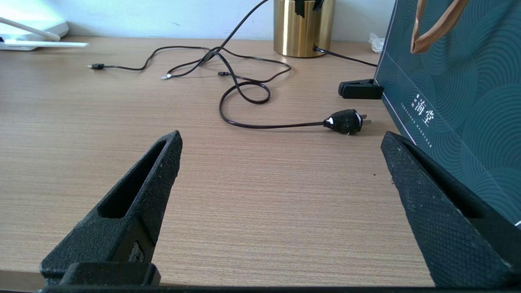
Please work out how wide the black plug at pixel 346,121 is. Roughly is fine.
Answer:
roughly 0.03m
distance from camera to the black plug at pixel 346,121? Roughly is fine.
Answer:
0.30m or so.
